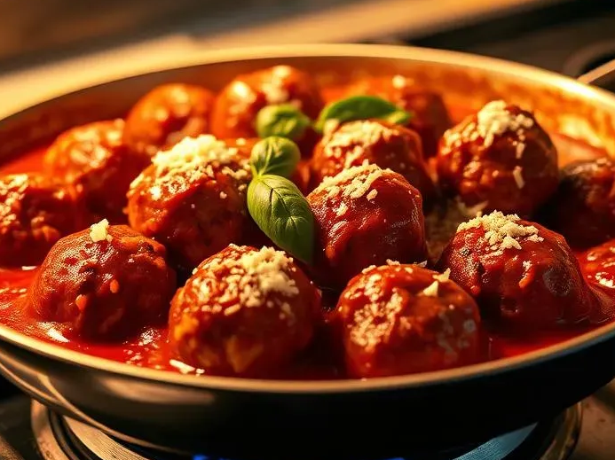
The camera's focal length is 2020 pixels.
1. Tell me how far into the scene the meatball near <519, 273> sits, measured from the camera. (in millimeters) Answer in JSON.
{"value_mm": 660}
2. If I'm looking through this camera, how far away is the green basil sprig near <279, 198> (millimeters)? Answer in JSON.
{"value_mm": 677}
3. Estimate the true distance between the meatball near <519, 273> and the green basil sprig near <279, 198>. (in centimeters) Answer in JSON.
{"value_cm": 8.4}
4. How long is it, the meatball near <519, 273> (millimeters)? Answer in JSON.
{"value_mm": 52}
